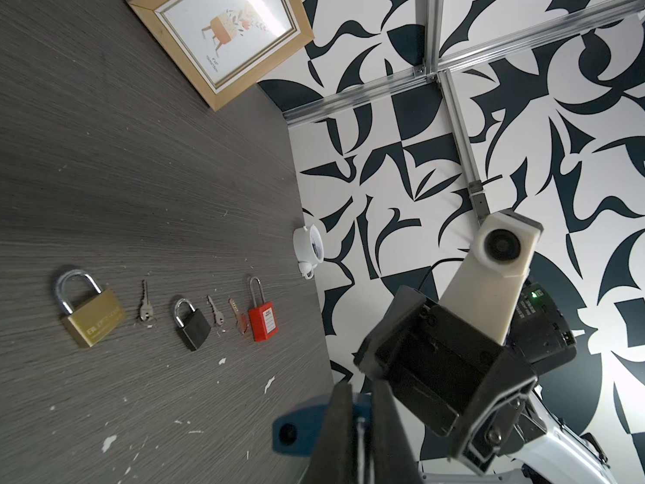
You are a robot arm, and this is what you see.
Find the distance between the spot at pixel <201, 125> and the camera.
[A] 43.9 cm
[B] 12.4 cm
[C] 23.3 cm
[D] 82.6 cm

[A] 43.9 cm

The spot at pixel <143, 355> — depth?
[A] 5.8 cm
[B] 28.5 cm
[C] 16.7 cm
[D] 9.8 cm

[B] 28.5 cm

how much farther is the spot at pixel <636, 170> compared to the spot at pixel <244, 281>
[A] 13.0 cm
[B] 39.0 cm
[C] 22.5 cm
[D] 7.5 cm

[A] 13.0 cm

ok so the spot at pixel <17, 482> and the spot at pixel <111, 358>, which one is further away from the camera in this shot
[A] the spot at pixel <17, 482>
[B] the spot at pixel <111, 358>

[B] the spot at pixel <111, 358>

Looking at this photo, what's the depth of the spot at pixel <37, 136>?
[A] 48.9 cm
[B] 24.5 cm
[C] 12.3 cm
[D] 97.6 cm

[B] 24.5 cm

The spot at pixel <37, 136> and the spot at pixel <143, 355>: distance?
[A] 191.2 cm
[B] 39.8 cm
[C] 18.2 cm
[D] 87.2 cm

[C] 18.2 cm

